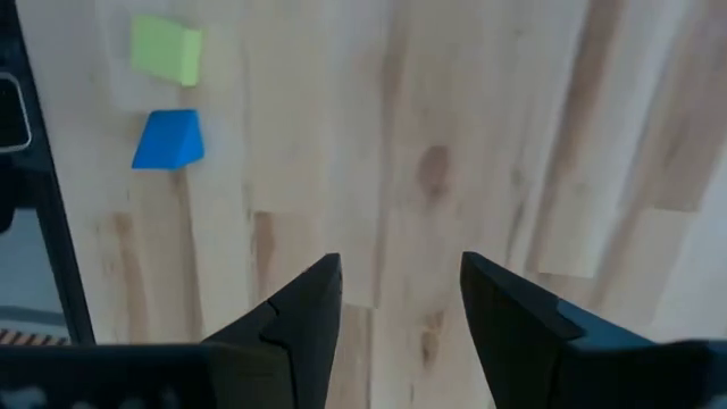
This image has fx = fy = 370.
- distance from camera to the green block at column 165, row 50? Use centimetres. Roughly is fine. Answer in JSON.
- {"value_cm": 21}
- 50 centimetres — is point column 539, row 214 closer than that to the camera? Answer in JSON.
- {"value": true}
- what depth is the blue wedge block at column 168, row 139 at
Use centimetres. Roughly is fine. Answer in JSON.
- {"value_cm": 21}
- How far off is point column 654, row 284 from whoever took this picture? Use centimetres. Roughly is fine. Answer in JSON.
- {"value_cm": 23}
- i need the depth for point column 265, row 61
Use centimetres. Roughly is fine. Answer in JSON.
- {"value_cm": 21}
